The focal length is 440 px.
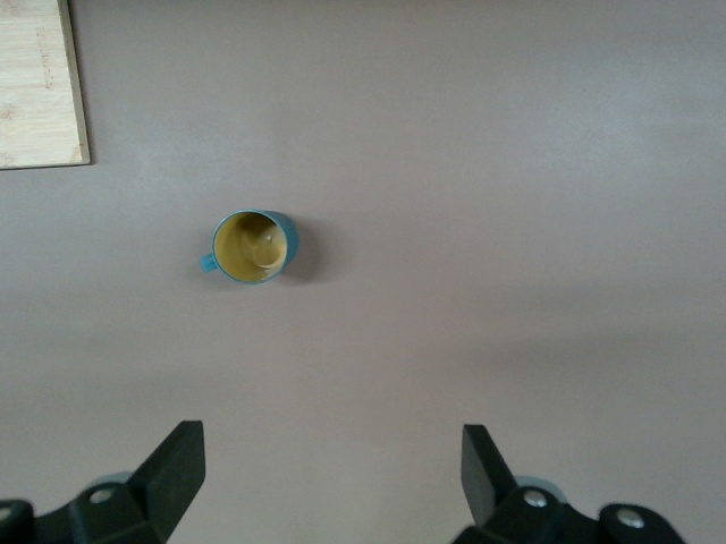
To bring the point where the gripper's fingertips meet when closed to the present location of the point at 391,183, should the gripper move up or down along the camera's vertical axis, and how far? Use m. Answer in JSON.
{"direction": "up", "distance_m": 0.175}

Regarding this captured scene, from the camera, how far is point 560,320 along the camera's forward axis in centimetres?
58.1

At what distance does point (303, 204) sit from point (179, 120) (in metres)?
0.185

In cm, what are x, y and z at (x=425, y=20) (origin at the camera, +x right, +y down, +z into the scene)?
(7.3, -30.5, 52.6)

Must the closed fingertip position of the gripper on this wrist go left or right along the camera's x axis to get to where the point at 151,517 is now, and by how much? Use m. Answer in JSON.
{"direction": "left", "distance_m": 0.046}

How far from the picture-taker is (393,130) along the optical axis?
0.546m

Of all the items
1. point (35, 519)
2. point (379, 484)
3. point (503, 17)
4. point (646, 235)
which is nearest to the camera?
point (35, 519)

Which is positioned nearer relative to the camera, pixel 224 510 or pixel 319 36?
pixel 319 36

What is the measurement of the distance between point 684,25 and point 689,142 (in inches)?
5.40

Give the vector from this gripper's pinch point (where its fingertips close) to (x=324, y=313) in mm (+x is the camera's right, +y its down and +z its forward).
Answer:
(-43, -7, 419)

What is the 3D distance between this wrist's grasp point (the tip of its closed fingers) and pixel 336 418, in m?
0.464

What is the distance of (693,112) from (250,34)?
55.5 cm

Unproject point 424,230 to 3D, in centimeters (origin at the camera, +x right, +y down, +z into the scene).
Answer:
(7.6, -5.5, 56.5)

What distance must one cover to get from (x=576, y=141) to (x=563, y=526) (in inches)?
21.51

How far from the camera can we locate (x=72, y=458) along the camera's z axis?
61.6cm

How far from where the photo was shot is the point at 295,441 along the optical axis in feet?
2.003

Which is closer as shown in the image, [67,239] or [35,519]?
[35,519]

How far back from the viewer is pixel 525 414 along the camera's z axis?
1.975 ft

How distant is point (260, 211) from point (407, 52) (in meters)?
0.263

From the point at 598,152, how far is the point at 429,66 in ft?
0.780

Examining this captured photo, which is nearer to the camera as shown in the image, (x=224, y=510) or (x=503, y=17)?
(x=503, y=17)

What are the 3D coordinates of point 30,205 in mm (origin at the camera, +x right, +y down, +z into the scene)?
(-435, -88, 563)

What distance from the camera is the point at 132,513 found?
103mm

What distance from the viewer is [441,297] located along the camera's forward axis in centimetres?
57.8

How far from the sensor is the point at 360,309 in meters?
0.581

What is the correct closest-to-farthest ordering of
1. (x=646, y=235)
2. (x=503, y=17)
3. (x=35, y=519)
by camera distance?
1. (x=35, y=519)
2. (x=503, y=17)
3. (x=646, y=235)

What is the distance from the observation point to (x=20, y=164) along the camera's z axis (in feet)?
1.788
